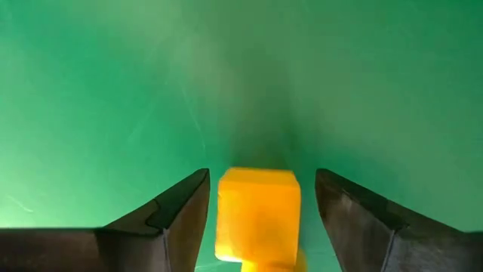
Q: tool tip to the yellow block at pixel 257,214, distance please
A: About 2.8 cm.
